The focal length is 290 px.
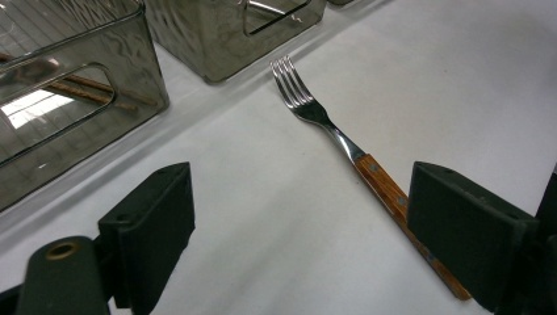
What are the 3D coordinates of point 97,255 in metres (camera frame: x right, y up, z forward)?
(-0.040, -0.022, 0.063)

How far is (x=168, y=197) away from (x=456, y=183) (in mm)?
81

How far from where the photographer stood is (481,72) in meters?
0.276

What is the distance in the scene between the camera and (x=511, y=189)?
205mm

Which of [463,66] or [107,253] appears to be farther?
[463,66]

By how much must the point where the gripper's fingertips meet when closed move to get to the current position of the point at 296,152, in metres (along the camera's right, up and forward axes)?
(0.003, 0.011, 0.090)

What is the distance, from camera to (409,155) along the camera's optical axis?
8.37 inches

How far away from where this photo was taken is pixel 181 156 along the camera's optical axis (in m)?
0.193

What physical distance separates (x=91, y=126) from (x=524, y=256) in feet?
0.666

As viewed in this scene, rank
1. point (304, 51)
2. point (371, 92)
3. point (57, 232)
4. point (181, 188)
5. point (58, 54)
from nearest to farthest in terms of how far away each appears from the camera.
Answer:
point (181, 188) → point (58, 54) → point (57, 232) → point (371, 92) → point (304, 51)

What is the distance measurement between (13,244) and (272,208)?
0.143 metres

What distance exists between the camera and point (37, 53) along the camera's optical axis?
0.127m

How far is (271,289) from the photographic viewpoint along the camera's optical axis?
6.08 inches

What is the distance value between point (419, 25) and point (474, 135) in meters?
0.152

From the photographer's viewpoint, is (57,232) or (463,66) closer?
(57,232)

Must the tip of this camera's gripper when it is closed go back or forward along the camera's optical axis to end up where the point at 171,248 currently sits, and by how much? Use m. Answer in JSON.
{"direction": "back", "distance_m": 0.033}

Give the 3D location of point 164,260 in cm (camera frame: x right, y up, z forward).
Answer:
(-3.1, -2.8, 7.7)

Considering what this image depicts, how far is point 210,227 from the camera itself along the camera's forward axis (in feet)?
0.556

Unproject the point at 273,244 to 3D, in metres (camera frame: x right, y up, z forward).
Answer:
(-0.003, -0.051, 0.168)

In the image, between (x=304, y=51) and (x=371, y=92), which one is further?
(x=304, y=51)

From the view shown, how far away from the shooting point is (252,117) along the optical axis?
21.8 cm

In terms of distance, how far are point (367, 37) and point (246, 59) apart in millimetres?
135

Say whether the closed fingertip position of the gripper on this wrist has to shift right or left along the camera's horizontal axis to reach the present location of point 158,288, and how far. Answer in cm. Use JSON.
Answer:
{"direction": "left", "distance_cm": 4.1}

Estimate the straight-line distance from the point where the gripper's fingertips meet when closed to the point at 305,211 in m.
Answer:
0.073

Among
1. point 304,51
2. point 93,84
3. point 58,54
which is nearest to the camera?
point 58,54

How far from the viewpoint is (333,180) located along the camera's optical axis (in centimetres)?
19.5

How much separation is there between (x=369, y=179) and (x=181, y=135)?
0.132 metres
